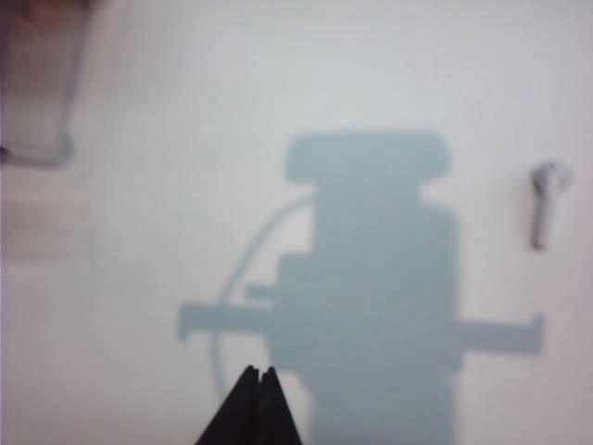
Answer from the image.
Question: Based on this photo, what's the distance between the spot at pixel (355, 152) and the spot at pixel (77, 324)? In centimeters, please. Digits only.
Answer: 19.2

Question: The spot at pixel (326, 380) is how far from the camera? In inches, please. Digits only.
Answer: 8.9

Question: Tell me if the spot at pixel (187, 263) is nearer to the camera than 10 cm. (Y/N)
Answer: N.

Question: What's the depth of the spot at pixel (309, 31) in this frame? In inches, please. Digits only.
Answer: 9.5

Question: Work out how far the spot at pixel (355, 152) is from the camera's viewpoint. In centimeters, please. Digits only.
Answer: 23.2

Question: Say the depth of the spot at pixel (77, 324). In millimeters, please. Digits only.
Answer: 252

